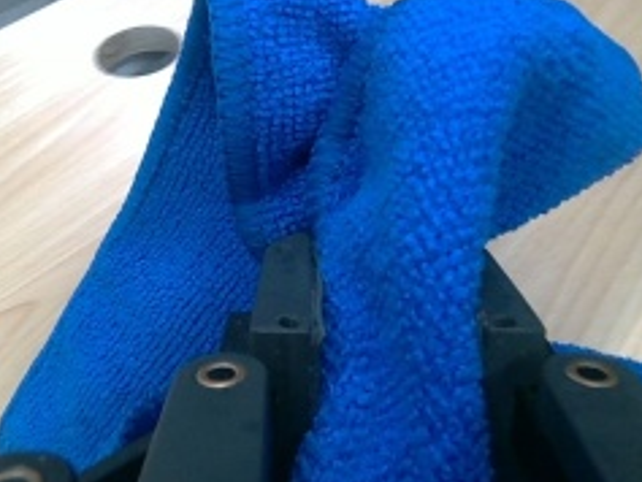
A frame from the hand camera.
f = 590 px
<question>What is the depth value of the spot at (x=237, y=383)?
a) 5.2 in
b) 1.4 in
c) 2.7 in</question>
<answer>c</answer>
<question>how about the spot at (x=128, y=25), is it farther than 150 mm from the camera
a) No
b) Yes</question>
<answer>b</answer>
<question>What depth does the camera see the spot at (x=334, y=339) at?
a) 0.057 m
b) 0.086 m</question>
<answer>b</answer>
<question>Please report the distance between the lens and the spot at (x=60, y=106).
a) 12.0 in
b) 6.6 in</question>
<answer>a</answer>
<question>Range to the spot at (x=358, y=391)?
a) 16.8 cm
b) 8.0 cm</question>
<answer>b</answer>
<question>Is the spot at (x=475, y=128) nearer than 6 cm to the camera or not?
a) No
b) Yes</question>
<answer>a</answer>
